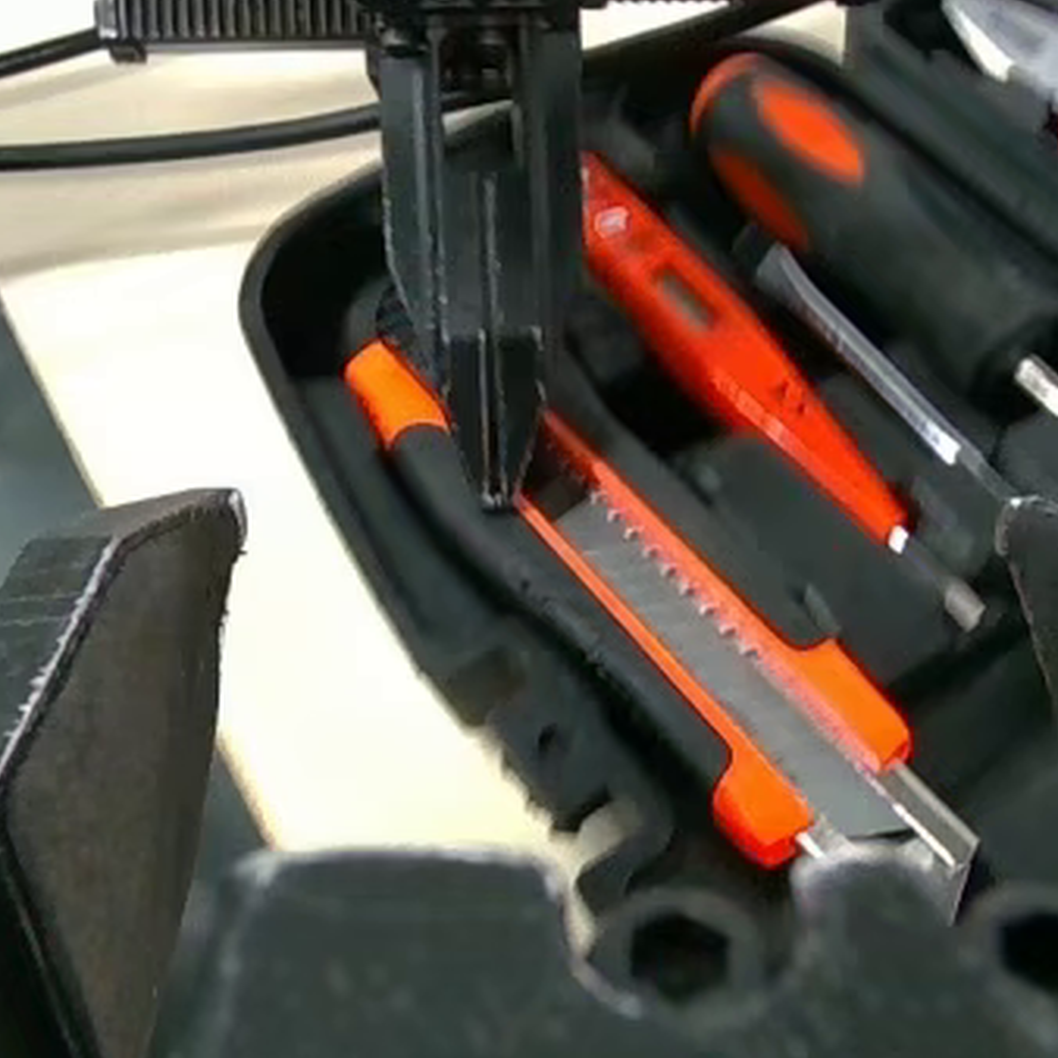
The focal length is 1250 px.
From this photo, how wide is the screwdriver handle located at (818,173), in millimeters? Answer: about 31 mm
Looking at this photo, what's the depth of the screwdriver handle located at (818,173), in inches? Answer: about 9.5 in
